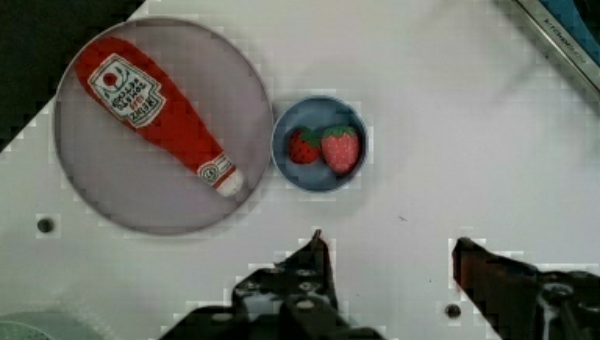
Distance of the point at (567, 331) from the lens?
0.115 m

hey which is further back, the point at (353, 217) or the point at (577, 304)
the point at (353, 217)

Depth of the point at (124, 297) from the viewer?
0.585 m

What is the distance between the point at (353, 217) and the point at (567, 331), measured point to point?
0.480 m

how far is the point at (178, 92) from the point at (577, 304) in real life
0.499 m

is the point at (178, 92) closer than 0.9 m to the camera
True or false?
true

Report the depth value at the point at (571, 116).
0.603 m

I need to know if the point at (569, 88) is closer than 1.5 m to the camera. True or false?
true

